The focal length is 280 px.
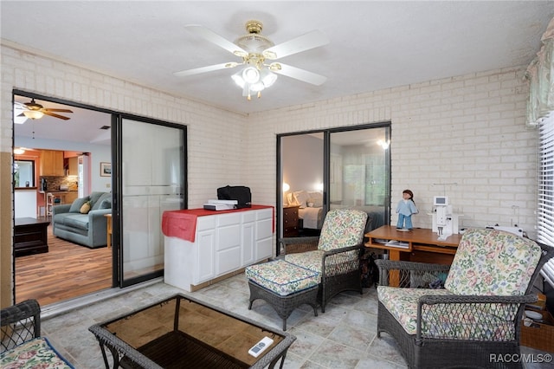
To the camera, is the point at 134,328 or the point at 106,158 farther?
the point at 106,158

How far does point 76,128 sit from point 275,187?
4.77 metres

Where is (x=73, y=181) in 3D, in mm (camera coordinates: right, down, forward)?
(-6977, -104, 9555)

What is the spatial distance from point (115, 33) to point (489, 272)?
3.35 meters

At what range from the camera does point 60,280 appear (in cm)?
361

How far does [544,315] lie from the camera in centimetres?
224

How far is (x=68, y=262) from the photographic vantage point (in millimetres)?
4367

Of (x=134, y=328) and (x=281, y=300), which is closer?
(x=134, y=328)

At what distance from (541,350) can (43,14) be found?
175 inches

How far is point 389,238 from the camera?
2730mm

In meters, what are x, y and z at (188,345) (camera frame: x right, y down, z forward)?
(-0.55, 1.00, 1.74)

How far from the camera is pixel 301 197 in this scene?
4.99m

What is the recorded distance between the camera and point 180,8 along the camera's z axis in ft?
6.40

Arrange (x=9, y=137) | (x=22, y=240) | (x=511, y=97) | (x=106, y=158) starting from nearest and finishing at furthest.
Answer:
(x=9, y=137) → (x=511, y=97) → (x=22, y=240) → (x=106, y=158)

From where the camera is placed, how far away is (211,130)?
4344 millimetres

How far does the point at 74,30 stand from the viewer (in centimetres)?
224

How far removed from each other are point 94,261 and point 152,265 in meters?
1.48

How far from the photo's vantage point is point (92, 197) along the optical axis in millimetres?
6250

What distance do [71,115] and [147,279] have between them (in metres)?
3.49

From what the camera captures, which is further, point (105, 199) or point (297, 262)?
point (105, 199)

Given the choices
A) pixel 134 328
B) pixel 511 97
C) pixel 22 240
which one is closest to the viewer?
pixel 134 328

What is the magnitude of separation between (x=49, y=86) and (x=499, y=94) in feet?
14.9

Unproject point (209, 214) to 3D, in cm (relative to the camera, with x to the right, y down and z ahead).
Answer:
(-84, 37, 345)
